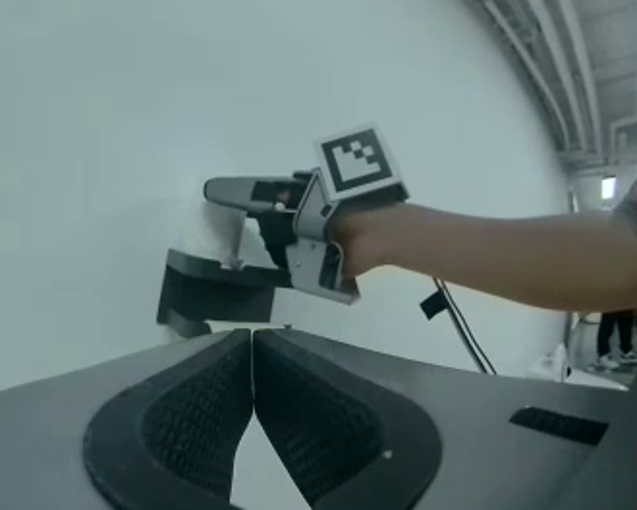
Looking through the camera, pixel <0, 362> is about 8.0 inches away.
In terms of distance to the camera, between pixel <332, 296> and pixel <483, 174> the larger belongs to pixel <483, 174>.
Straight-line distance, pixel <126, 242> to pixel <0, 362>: 8.1 inches.
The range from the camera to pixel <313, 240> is 10.3 inches.
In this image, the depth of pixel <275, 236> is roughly 13.0 inches.
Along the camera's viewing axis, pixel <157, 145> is 11.9 inches out.
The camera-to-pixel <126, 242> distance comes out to 11.5 inches.
